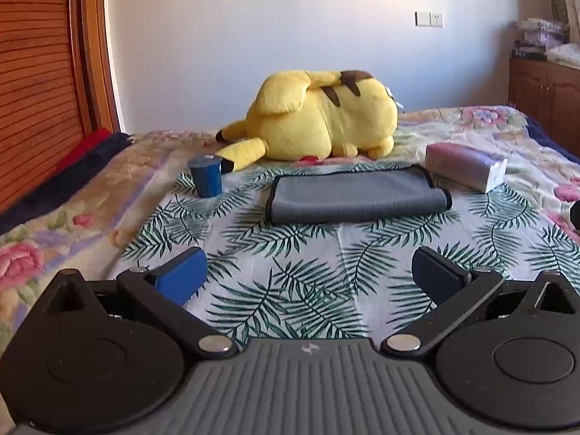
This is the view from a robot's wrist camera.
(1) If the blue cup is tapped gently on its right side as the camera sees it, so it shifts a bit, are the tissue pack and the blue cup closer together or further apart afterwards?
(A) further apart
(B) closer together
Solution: A
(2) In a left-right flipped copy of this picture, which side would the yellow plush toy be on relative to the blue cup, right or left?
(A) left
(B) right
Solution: A
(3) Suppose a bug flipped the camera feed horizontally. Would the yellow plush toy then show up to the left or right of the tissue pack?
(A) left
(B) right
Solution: B
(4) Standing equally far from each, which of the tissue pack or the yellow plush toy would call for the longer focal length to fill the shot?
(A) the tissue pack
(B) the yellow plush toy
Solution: A
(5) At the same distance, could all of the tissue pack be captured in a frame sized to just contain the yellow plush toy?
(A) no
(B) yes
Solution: B
